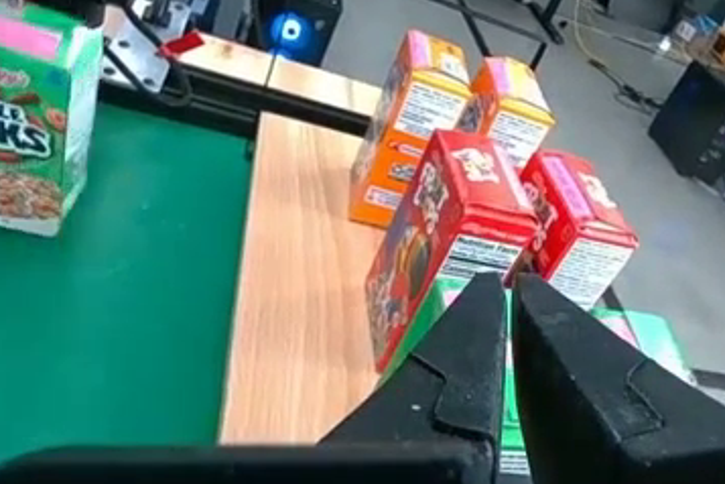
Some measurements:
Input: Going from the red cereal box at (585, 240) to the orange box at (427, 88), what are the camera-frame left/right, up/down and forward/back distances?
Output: 8.4 centimetres to the left, 8.9 centimetres up, 7.5 centimetres forward
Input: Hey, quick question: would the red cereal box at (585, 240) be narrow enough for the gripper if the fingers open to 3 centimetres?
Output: no
